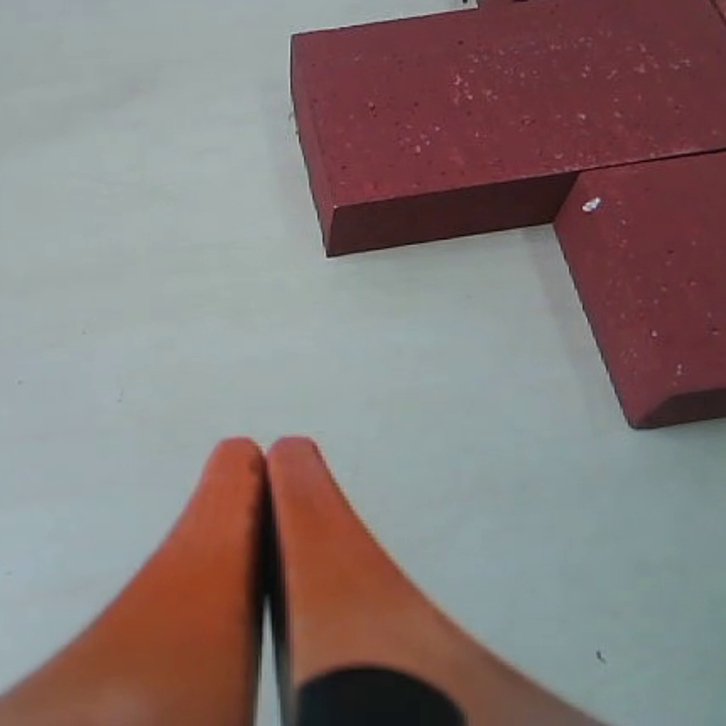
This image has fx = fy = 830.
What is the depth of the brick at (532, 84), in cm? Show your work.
Physical size ≈ 12.1 cm
Edge pixels: (521, 5), (553, 218)
Size in pixels = √((553 - 521)² + (218 - 5)²) = 215 px
Depth = focal length · physical size / size in pixels = 830 · 12.1 / 215 = 46.7 cm
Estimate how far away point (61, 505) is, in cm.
38.8
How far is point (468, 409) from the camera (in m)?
0.407
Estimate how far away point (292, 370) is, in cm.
41.8
